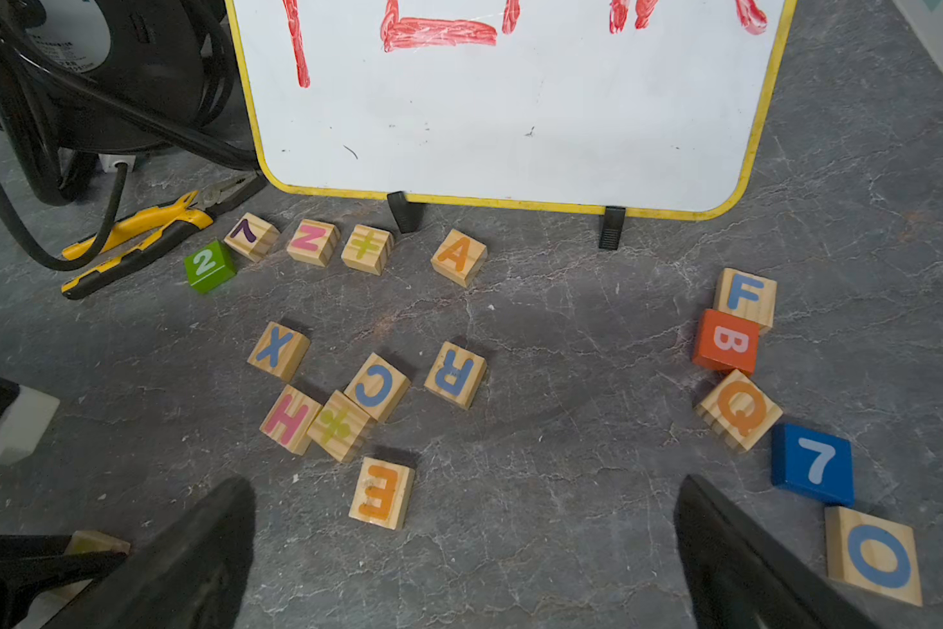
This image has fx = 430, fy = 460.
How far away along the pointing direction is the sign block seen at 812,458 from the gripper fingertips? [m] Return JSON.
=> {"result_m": 0.096}
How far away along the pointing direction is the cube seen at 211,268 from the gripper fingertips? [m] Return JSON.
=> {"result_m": 0.240}
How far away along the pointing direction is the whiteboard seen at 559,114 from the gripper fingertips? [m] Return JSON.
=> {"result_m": 0.238}
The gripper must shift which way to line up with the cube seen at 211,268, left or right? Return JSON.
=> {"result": "left"}
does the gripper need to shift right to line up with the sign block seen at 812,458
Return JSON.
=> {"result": true}
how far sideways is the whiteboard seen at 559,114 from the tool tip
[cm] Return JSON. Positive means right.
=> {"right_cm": 6.0}
